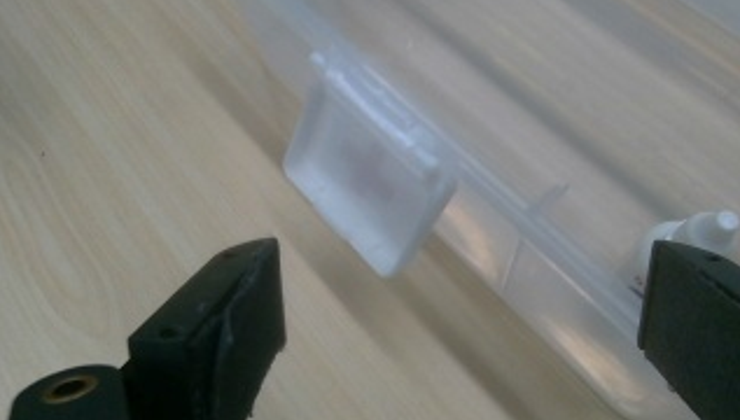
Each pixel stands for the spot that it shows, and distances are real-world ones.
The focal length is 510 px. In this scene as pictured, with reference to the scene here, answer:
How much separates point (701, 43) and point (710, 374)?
0.887ft

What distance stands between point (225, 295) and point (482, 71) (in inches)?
9.59

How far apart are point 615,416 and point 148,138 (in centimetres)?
27.8

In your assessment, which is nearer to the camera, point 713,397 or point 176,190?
point 713,397

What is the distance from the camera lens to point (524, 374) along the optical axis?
218 mm

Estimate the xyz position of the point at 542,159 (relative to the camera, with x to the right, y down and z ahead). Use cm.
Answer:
(9.1, -2.6, 26.0)

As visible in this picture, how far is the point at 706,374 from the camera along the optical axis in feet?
0.251

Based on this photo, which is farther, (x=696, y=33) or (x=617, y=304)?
(x=696, y=33)

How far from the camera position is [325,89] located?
183 millimetres

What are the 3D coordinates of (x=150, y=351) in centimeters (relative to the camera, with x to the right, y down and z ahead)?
(-2.8, 1.8, 6.6)

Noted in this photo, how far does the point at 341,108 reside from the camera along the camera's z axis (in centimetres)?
18.2

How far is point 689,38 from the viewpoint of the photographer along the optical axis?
27.8 cm

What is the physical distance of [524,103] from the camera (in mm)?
275

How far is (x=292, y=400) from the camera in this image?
0.743ft

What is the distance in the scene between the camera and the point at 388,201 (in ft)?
0.599

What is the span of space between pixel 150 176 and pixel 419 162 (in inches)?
7.27

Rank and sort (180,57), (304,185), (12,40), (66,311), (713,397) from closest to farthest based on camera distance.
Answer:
(713,397) < (304,185) < (66,311) < (180,57) < (12,40)

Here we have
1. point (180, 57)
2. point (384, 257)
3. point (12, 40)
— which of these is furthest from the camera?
point (12, 40)

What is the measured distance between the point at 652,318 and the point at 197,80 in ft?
0.931

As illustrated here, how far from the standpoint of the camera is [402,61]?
0.296m

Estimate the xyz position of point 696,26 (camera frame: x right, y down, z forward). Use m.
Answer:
(0.189, -0.106, 0.281)

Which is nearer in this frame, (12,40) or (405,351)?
(405,351)

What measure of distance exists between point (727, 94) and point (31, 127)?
0.392 metres
